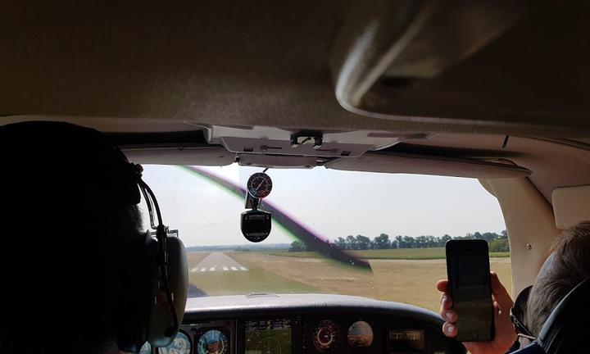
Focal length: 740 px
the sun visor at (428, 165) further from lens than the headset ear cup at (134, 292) yep
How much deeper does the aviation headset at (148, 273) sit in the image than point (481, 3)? roughly 4.3 inches
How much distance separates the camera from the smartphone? roughly 44.4 inches
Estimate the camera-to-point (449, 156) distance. roughly 52.8 inches
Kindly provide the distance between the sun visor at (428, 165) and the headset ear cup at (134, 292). roughly 29.2 inches
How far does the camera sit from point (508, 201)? roughly 56.1 inches
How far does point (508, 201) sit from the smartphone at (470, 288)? roughly 13.9 inches
